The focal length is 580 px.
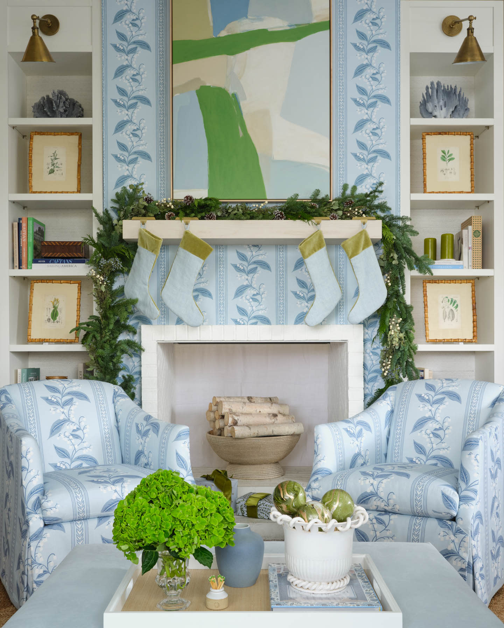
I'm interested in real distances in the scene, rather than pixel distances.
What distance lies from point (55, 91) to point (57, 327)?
4.33 feet

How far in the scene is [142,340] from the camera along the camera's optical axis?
3.04 meters

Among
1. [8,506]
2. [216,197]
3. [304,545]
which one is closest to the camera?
[304,545]

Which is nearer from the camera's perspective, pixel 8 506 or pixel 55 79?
pixel 8 506

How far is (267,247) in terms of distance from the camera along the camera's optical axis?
308 cm

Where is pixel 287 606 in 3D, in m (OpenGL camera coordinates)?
(0.07, -0.54, -1.08)

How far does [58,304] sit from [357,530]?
2039 millimetres

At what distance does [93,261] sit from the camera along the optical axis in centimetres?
300

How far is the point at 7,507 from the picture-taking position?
2.04 metres

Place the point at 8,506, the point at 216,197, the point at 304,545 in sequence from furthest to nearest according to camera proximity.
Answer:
1. the point at 216,197
2. the point at 8,506
3. the point at 304,545

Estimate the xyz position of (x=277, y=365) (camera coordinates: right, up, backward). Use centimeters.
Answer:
(16, -33, -367)

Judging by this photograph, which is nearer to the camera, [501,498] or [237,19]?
[501,498]

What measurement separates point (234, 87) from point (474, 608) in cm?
268

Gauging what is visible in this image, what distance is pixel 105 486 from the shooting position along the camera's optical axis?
1969 millimetres

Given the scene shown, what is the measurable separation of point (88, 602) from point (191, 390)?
249 centimetres

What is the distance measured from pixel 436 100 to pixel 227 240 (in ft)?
4.71

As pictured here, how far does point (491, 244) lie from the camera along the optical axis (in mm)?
3141

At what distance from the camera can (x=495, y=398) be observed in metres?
2.30

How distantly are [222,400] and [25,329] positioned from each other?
1.20 metres

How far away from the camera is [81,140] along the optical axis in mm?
3281

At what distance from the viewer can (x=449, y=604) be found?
1.13 meters

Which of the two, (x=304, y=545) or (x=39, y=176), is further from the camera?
(x=39, y=176)

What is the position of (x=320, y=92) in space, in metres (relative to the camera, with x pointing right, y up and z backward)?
(0.36, 1.17, -3.06)
